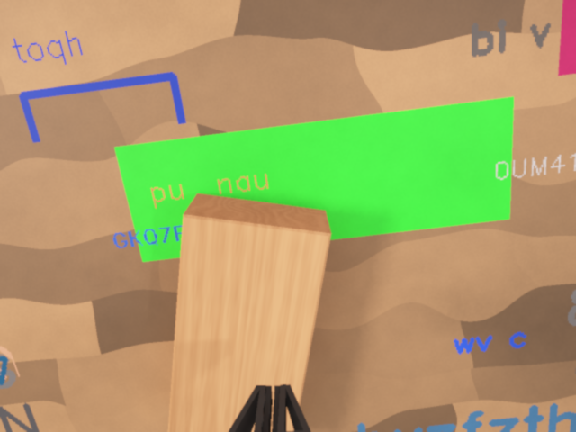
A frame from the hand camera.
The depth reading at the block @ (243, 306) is 182 mm.
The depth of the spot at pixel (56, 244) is 205 mm.
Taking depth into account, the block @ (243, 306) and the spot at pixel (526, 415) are 165 mm apart.
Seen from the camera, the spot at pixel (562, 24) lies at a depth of 176 mm.
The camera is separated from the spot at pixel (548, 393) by 232 mm.
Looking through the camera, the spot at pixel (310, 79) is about 182 mm away.
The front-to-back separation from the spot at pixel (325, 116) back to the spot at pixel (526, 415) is 49 mm.
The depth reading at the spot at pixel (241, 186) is 197 mm.
